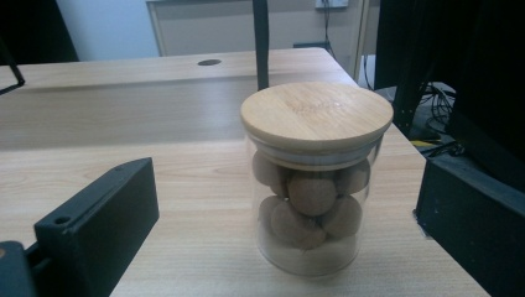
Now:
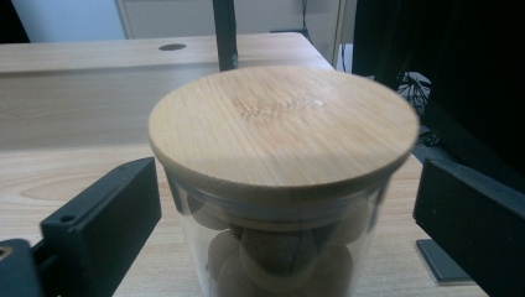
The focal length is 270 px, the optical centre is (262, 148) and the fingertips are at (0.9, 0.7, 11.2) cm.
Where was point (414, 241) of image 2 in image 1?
[411, 211]
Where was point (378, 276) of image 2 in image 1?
[382, 232]
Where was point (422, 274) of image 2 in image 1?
[415, 231]
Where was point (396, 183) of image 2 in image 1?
[400, 171]
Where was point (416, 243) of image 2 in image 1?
[412, 211]
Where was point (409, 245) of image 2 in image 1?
[407, 214]
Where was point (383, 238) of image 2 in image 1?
[388, 208]
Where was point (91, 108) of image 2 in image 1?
[149, 113]
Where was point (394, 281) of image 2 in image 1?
[394, 235]
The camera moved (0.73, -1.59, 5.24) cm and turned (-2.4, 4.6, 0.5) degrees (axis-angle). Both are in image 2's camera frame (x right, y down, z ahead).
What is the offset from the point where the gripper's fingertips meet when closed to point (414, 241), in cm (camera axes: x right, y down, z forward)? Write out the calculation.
Same point in image 1: (411, 211)
Lens distortion: small
Corrected for the turn = (411, 211) rotated by (2.4, -4.6, -0.5) degrees = (383, 196)
Disparity in y = 196 - 241 = -45 px
Pixels from centre = 196 - 148 = 48 px
Depth = (focal length * move down - pixels from centre * move ahead) / disparity = (270 * (-1.59) - 48 * 5.24) / (-45) = (-429.3 - 251.52) / (-45) = -680.82 / (-45) = 15.1 cm
Right of the camera = (x - centre x) * depth / focal length = (414 - 262) * 15.1 / 270 = 8.5 cm
Down from the camera = (y - centre y) * depth / focal length = (241 - 148) * 15.1 / 270 = 5.2 cm
From the fingertips = (right, down, depth) - fingertips = (8.5, 5.2, 15.1) - (0.9, 0.7, 11.2) = (7.6, 4.5, 3.9) cm
Would closing now pinch that exact spot? no
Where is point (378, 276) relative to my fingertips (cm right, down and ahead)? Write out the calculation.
Same point in image 1: (382, 232)
Lens distortion: small
Corrected for the turn = (382, 232) rotated by (2.4, -4.6, -0.5) degrees = (356, 216)
Disparity in y = 216 - 276 = -60 px
Pixels from centre = 216 - 148 = 68 px
Depth = (focal length * move down - pixels from centre * move ahead) / disparity = (270 * (-1.59) - 68 * 5.24) / (-60) = (-429.3 - 356.32) / (-60) = -785.62 / (-60) = 13.1 cm
Right of the camera = (x - centre x) * depth / focal length = (378 - 262) * 13.1 / 270 = 5.6 cm
Down from the camera = (y - centre y) * depth / focal length = (276 - 148) * 13.1 / 270 = 6.2 cm
From the fingertips = (right, down, depth) - fingertips = (5.6, 6.2, 13.1) - (0.9, 0.7, 11.2) = (4.7, 5.5, 1.9) cm
Would closing now pinch that exact spot? no
